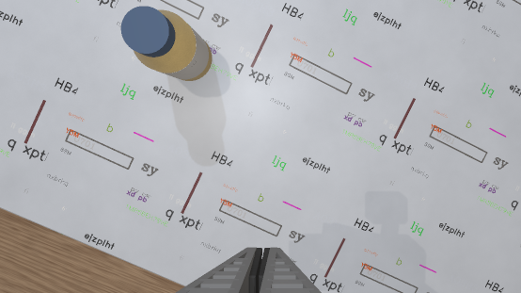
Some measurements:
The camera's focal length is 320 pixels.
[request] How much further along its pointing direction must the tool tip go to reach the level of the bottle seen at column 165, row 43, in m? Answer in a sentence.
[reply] Projected onto the approach axis, the distance from the fingertips to the bottle seen at column 165, row 43 comes to 0.092 m.
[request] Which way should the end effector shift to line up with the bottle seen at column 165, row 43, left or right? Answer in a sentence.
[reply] With the gripper as reference, the bottle seen at column 165, row 43 sits to the left.
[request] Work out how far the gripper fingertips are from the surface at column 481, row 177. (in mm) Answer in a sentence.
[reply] The Euclidean distance from the gripper fingertips to the surface at column 481, row 177 is 289 mm.
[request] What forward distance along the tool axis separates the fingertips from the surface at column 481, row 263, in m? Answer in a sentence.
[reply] In the gripper's forward direction, the gap from the tips to the surface at column 481, row 263 measures 0.202 m.
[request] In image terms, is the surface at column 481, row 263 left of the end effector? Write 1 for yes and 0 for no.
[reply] 0
